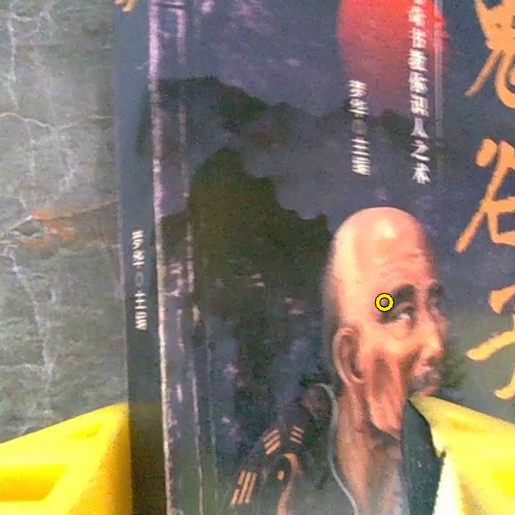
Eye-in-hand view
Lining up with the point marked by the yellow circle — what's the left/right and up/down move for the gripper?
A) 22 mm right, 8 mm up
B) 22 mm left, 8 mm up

A

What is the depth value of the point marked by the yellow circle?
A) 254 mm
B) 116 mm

B

